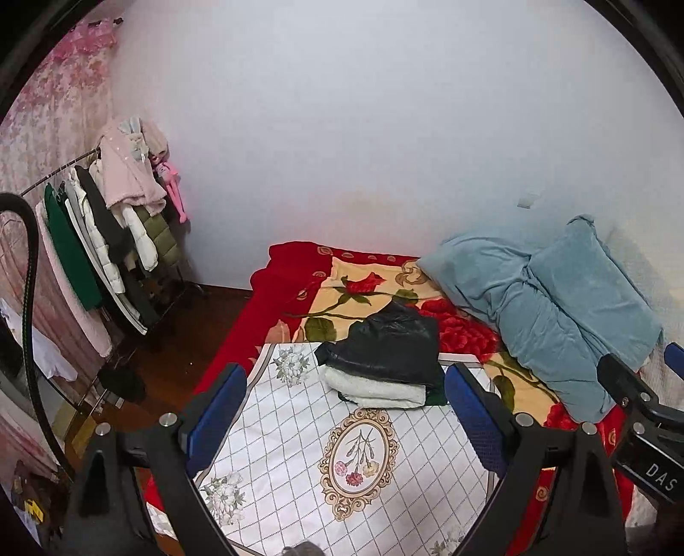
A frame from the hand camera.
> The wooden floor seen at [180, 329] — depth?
Around 67.4 in.
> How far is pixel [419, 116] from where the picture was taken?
Around 37.2 in.
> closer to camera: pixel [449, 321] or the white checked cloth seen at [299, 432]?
The white checked cloth seen at [299, 432] is nearer the lens.
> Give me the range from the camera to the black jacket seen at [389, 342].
The depth is 28.8 in.
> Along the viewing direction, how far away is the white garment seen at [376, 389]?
Estimated at 26.9 in.
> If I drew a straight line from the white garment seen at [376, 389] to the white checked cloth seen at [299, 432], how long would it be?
It comes to 10.6 in.
